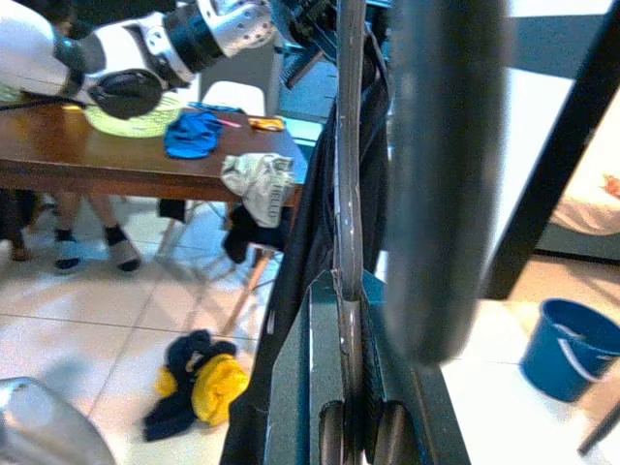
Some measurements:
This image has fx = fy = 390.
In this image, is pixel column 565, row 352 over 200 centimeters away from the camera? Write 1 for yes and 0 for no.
0
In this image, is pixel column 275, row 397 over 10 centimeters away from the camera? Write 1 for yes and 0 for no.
0
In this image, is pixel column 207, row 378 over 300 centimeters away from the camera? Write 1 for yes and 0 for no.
0
